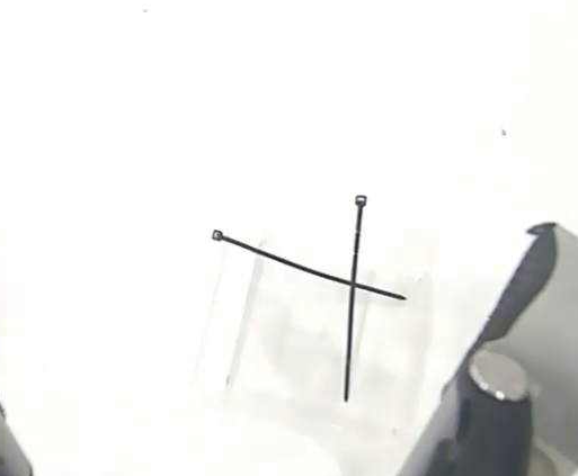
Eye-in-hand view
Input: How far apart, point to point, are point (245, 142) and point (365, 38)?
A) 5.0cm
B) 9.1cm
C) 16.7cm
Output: B)
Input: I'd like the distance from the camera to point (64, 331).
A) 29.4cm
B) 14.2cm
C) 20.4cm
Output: A)
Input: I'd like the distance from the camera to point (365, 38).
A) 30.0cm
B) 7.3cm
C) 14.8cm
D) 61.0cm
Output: A)
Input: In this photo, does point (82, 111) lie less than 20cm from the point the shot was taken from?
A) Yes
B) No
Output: B)
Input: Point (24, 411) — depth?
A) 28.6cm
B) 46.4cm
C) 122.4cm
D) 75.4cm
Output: A)
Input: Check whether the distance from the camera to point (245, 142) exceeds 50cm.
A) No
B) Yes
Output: A)
